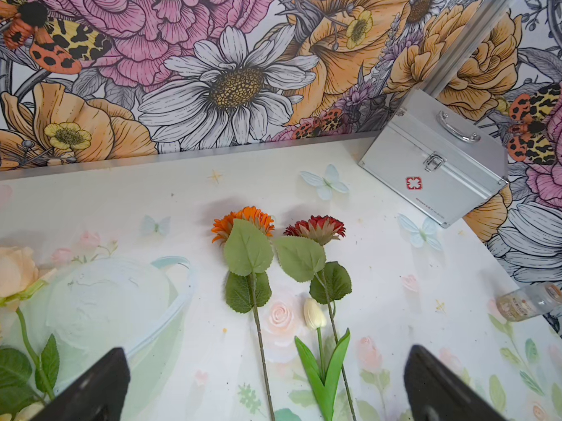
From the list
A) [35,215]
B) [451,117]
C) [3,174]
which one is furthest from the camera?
[451,117]

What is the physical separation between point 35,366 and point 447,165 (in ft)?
2.42

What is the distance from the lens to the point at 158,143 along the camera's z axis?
532mm

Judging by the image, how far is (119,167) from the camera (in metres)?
0.49

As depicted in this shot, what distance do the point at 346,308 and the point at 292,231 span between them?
152 millimetres

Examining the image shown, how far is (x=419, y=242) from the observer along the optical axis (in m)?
0.64

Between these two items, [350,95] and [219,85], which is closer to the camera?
[219,85]

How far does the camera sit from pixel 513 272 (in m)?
0.73

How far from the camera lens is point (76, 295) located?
35.9 centimetres

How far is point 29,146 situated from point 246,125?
371mm

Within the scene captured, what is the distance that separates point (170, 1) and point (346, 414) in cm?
57.0

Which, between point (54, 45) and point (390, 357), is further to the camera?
point (390, 357)

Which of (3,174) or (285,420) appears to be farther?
(3,174)

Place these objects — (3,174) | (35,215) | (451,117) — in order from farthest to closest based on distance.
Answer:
(451,117) → (3,174) → (35,215)

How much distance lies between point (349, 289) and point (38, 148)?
0.54 meters

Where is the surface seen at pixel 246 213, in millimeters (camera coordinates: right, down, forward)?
(-55, 3, 435)

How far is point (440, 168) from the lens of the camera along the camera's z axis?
622 mm

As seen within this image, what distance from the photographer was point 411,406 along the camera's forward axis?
0.315 ft

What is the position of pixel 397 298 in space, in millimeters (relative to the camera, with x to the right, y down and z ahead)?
(212, 152, 532)

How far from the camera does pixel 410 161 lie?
0.65 metres

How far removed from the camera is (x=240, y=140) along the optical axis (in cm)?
62.5

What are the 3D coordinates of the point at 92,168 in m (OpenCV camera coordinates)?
(-0.328, -0.068, 0.476)

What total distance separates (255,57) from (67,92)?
0.952 ft
